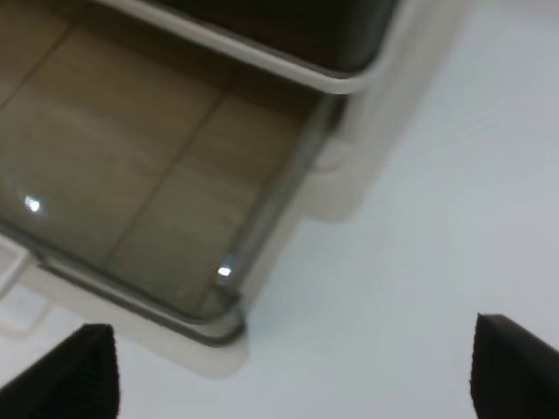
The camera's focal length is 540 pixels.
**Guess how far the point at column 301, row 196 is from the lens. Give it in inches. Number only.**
14

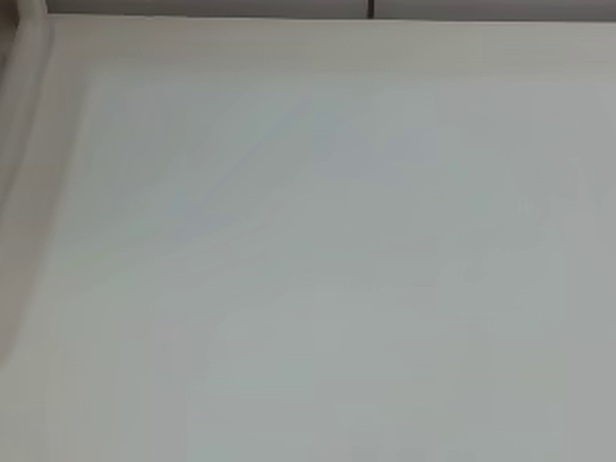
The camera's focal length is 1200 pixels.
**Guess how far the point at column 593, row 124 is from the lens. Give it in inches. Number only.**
24

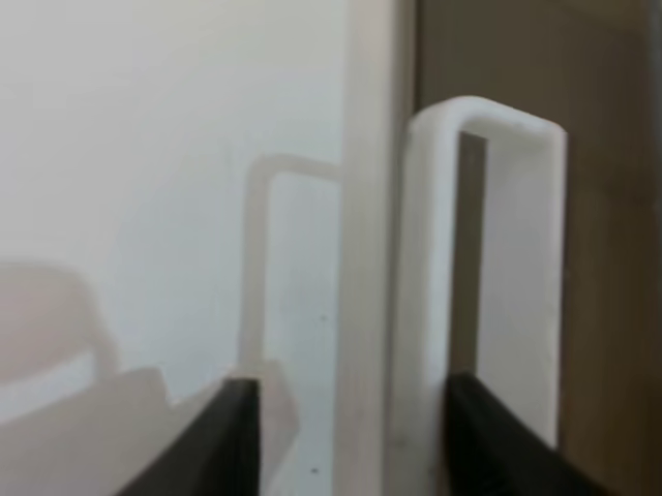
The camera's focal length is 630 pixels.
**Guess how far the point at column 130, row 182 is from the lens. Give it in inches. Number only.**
6

